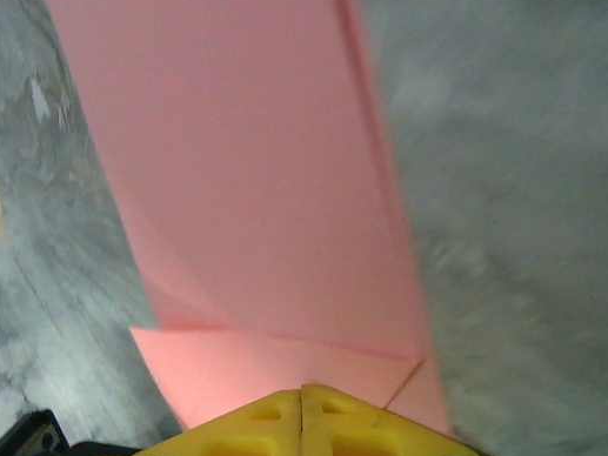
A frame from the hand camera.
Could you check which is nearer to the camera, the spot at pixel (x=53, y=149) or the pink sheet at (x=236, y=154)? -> pink sheet at (x=236, y=154)
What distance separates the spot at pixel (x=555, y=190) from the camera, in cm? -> 4.9
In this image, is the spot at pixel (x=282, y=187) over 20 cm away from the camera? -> No
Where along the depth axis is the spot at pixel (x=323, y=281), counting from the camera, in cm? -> 8.1
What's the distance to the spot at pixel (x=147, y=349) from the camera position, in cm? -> 16.7
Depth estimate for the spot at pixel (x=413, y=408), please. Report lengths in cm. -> 7.3
